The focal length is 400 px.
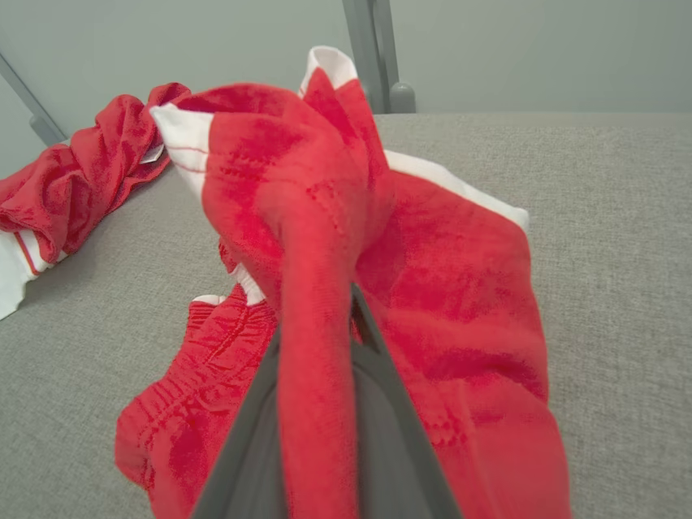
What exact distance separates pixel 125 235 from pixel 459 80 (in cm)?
47.5

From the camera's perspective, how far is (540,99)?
0.540 meters

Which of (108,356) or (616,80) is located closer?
(108,356)

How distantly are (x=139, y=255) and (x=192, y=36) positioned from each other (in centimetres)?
53.5

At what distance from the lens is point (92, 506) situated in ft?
0.550

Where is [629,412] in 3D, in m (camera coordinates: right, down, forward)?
(0.102, 0.055, 0.150)

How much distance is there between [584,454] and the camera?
144 millimetres

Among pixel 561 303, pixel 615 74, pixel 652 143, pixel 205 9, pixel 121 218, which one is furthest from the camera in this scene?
pixel 205 9

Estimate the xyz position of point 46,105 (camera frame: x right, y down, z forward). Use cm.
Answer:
(-72.6, -37.4, 90.4)

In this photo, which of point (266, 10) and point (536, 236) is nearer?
point (536, 236)

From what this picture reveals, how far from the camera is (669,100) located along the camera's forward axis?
0.487m

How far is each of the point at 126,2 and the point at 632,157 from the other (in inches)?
29.68

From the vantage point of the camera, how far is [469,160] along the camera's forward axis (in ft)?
0.868

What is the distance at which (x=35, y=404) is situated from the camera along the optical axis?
0.682ft

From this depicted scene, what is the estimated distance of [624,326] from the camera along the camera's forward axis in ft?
0.561

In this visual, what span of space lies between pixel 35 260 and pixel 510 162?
304mm

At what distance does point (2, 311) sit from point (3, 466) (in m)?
0.118

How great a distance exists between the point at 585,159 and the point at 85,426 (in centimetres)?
31.1

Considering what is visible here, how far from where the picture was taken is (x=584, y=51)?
0.482 m

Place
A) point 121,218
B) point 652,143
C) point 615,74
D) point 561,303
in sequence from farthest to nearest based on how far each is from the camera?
1. point 615,74
2. point 121,218
3. point 652,143
4. point 561,303

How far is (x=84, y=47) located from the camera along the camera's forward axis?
73.0 cm

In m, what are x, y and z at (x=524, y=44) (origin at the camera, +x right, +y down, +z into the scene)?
(0.214, -0.259, 0.499)

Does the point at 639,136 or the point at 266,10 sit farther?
the point at 266,10
